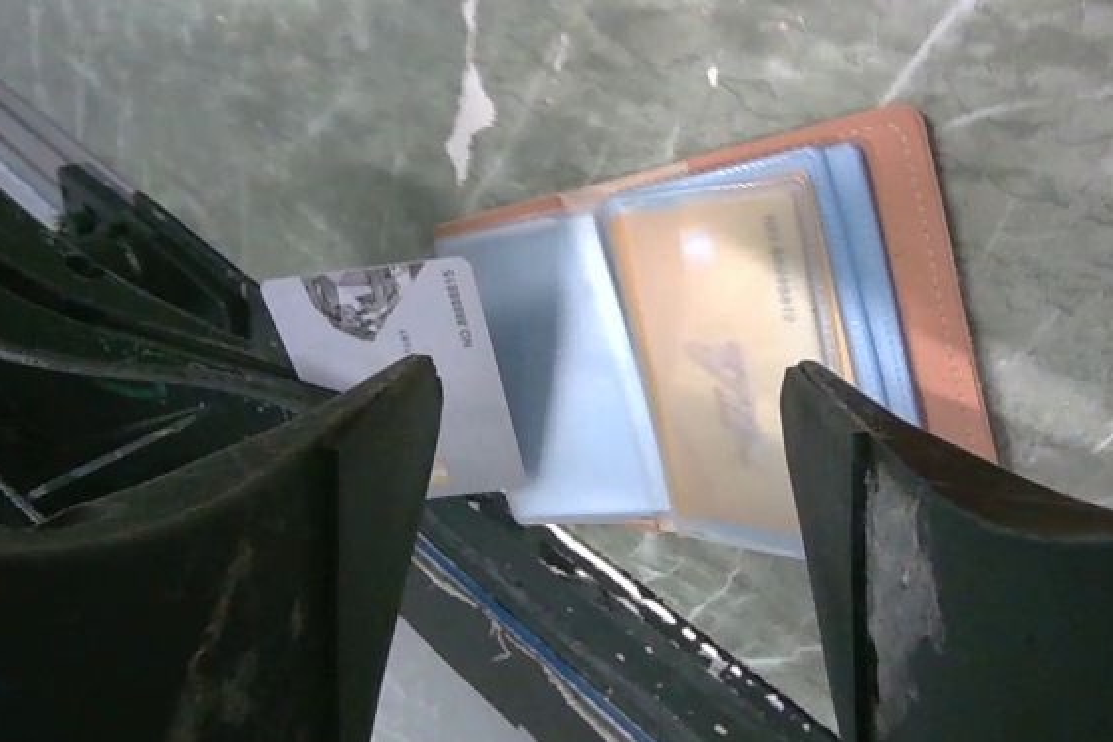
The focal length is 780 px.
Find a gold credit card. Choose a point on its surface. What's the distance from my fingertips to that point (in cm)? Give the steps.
Where the fingertips would meet: pixel (623, 368), depth ≈ 14.9 cm
Gold credit card: pixel (725, 274), depth ≈ 18.4 cm
Forward = object depth - fingertip depth = 18.4 - 14.9 = 3.5 cm
Right of the fingertips ≈ 2.3 cm
Down from the fingertips ≈ -1.8 cm
Distance = √(forward² + right² + down²) = √(3.5² + 2.3² + (-1.8)²) = 4.6 cm
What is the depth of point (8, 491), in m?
0.188
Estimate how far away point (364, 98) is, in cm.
27.1
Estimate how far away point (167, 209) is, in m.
0.406
